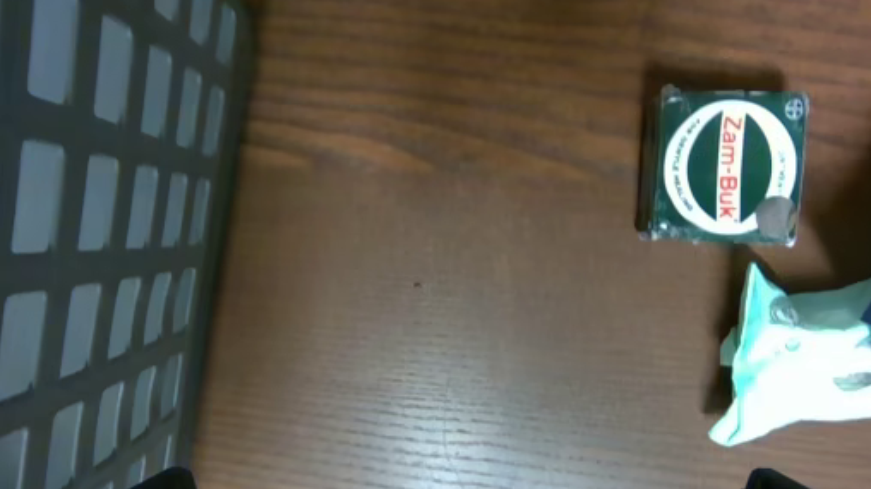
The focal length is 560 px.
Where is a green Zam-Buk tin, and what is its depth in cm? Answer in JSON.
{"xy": [724, 146], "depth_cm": 23.2}
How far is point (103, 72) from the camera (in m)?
0.15
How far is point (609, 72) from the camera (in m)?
0.26
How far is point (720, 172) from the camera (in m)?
0.23
